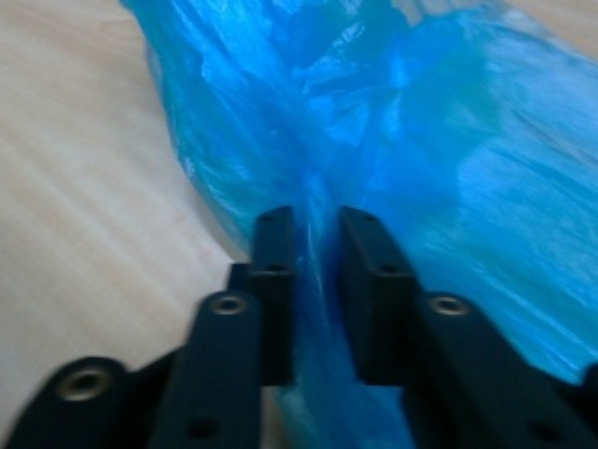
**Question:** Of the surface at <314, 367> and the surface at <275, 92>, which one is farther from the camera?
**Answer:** the surface at <275, 92>

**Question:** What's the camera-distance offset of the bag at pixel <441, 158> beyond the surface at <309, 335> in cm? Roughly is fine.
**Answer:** about 3cm

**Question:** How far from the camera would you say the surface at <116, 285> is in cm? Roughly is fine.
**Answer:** about 11cm

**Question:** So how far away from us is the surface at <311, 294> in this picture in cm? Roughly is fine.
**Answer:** about 9cm

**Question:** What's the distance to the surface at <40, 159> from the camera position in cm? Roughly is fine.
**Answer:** about 13cm

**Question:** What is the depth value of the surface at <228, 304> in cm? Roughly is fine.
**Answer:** about 7cm

